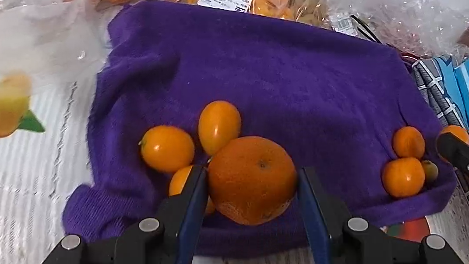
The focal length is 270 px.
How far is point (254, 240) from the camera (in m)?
0.145
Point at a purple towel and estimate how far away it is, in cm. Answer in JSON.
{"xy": [330, 96], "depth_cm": 28.2}
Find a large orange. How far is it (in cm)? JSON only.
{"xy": [252, 180], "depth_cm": 10.8}
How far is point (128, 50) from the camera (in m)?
0.187
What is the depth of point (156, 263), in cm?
6.5
